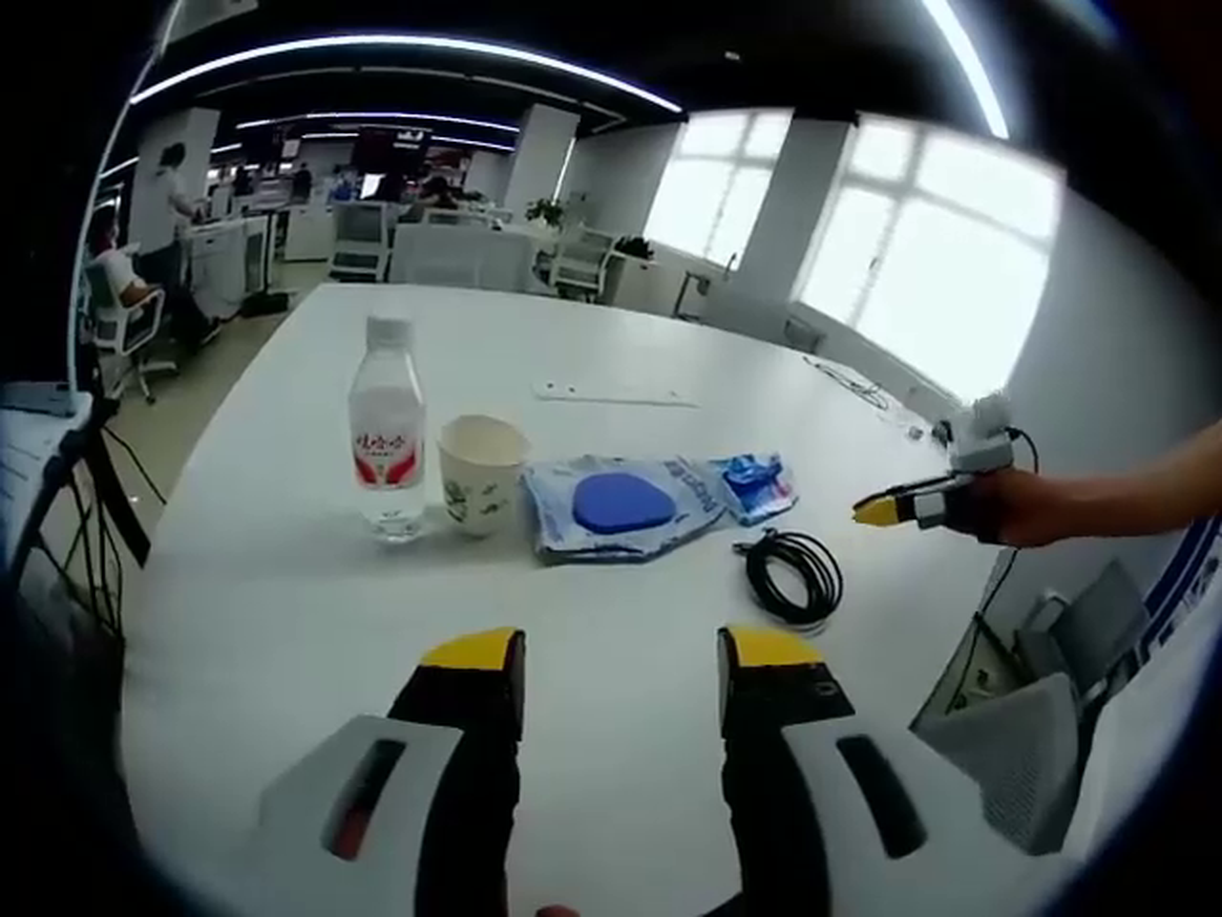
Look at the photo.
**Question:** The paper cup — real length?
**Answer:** Approx. 9.7 centimeters.

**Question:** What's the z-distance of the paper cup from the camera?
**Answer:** Approx. 29.5 centimeters.

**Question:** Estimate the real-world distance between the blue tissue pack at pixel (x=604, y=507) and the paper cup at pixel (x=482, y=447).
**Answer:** Approx. 13.1 centimeters.

